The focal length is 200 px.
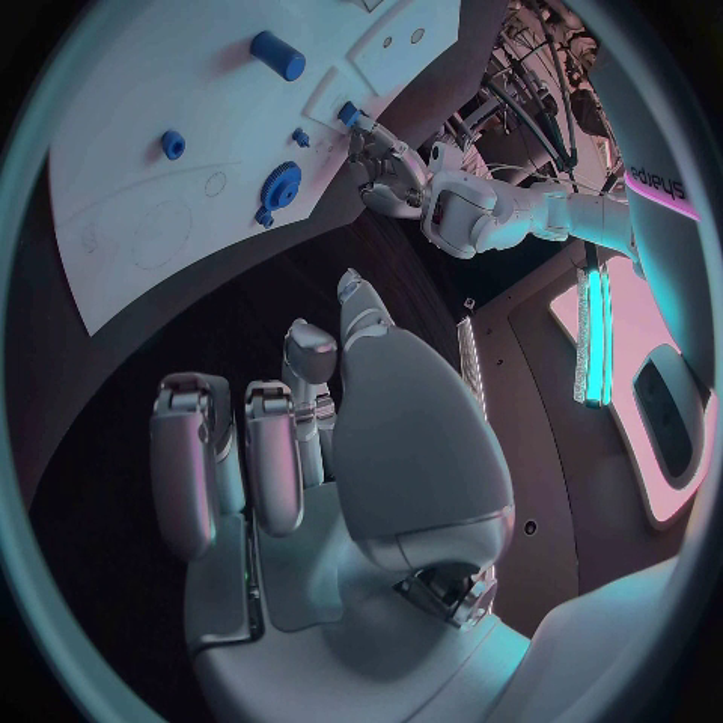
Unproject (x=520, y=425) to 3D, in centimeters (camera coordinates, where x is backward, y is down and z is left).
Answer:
(-127.6, 41.2, -130.7)

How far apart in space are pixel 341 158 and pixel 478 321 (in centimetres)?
259.9

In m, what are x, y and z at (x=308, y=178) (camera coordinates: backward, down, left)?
(-0.263, -0.228, 0.075)

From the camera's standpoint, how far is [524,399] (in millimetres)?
1353

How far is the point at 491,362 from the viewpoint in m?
1.831

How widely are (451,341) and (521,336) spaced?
828mm

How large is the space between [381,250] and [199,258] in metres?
1.832

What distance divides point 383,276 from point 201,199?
167.4 centimetres

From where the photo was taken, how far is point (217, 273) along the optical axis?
0.859 feet

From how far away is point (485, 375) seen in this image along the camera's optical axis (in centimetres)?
180.4

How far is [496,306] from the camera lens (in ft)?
7.292

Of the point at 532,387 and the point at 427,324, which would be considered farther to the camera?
the point at 427,324

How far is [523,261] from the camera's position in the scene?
203.1cm

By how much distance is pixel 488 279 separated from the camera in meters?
2.264

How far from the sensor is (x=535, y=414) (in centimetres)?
121.7

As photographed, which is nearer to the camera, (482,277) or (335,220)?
(335,220)

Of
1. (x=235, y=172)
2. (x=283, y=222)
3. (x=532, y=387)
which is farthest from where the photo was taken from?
(x=532, y=387)
